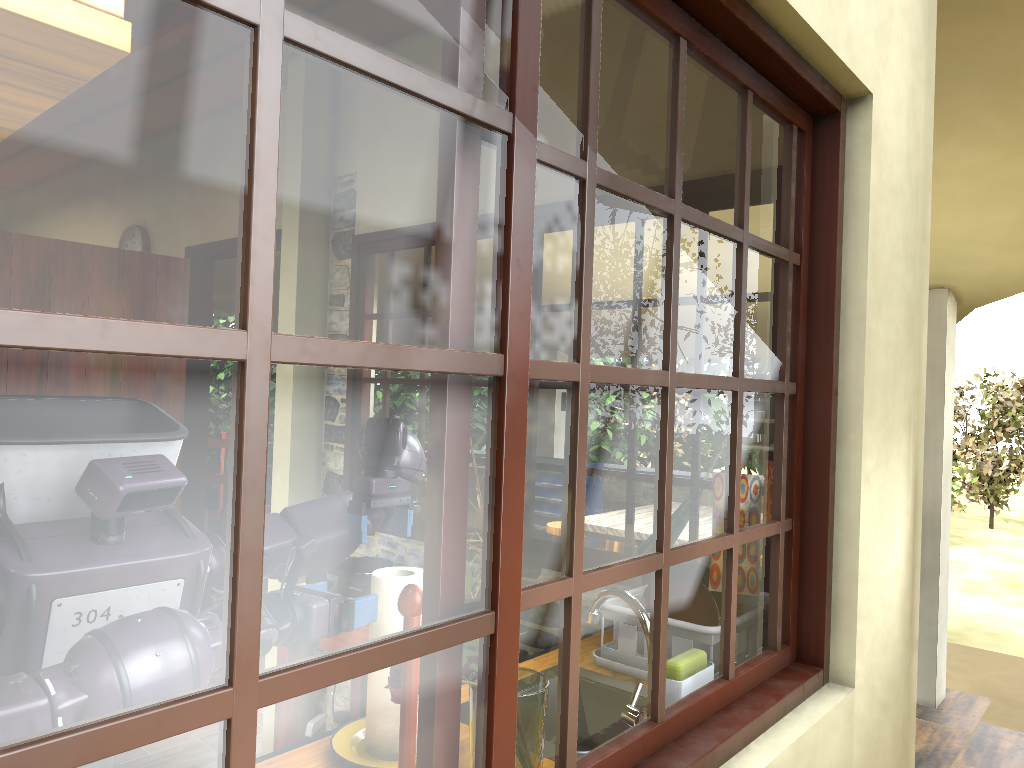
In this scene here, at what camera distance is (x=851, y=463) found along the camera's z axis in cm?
142.7

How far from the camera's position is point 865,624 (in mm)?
1453

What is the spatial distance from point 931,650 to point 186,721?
4226mm

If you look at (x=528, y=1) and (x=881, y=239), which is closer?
(x=528, y=1)

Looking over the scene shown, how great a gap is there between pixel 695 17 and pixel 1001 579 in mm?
7727

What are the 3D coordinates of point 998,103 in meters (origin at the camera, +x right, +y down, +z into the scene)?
(1.565, -0.902, 2.507)

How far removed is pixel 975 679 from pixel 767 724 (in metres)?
3.92

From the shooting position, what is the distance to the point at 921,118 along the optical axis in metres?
1.70

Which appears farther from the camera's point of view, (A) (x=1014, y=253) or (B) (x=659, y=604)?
(A) (x=1014, y=253)

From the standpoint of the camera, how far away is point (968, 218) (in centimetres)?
322.4

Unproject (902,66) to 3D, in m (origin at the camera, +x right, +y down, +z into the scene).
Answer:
(0.787, -0.640, 1.571)

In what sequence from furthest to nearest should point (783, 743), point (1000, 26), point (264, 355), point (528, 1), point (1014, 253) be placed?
point (1014, 253)
point (1000, 26)
point (783, 743)
point (528, 1)
point (264, 355)

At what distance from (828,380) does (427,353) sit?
99.3 centimetres

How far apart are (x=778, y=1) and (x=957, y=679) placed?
4.38 m

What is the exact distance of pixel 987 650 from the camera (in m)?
4.83

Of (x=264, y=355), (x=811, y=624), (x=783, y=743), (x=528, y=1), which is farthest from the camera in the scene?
(x=811, y=624)

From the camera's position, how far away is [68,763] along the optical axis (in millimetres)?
460

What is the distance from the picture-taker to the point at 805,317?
4.741 feet

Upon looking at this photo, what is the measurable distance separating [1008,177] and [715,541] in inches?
98.50

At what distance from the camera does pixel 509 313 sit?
75.3 cm

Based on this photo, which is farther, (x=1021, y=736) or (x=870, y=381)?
(x=1021, y=736)

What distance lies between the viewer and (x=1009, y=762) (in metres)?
3.30

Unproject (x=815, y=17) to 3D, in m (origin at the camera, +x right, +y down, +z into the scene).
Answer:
(0.463, -0.560, 1.190)
